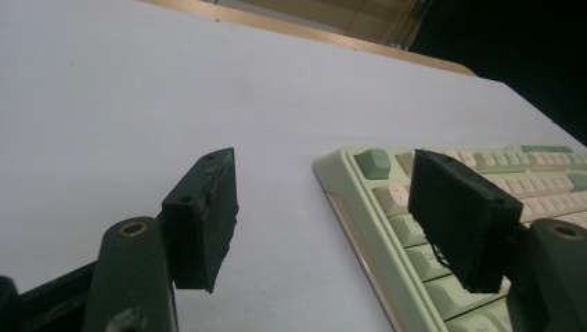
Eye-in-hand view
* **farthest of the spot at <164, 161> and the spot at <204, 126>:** the spot at <204, 126>
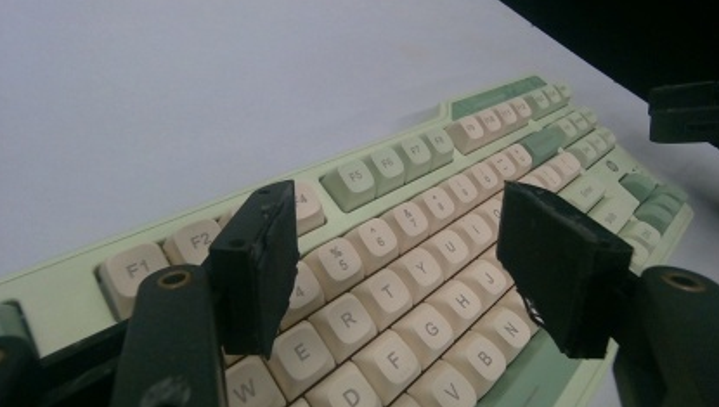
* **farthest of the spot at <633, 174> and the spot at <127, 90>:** the spot at <633, 174>
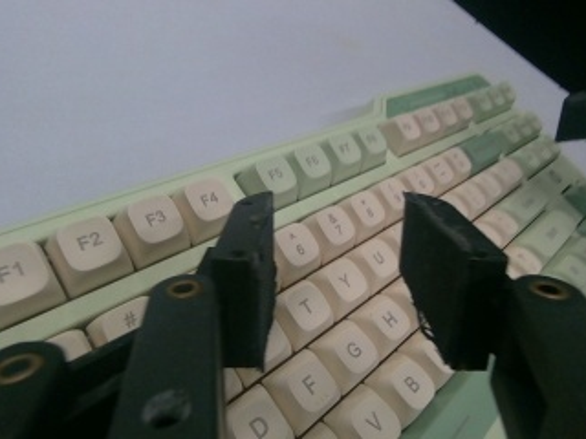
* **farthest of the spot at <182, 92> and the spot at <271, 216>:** the spot at <182, 92>
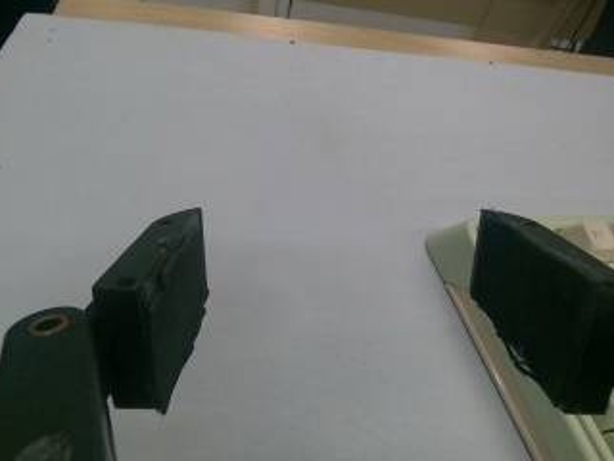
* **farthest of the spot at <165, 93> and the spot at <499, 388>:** the spot at <165, 93>
